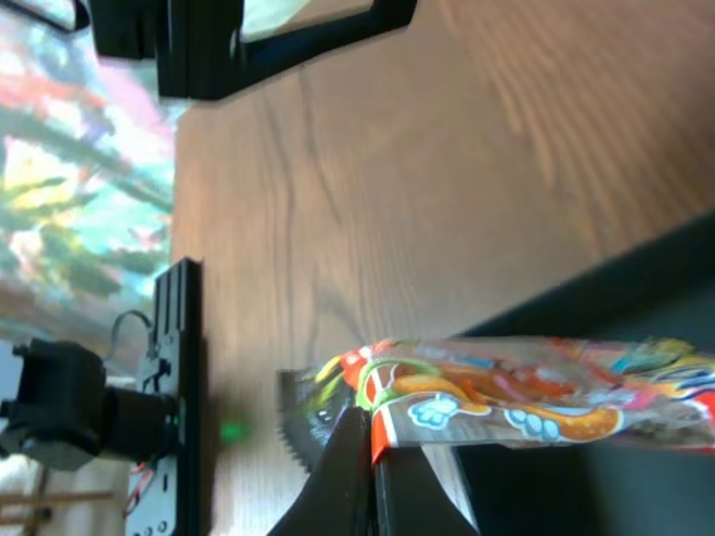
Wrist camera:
Between the spot at (x=569, y=469) and the spot at (x=70, y=352), the one lying at greater depth is the spot at (x=70, y=352).
In terms of distance to the camera, between the spot at (x=73, y=179) and the spot at (x=264, y=465) the larger belongs to the spot at (x=73, y=179).
Measured from the camera, the spot at (x=550, y=112) is 38 centimetres away.
Seen from the camera, the spot at (x=326, y=212) lies at a depth of 49 centimetres.
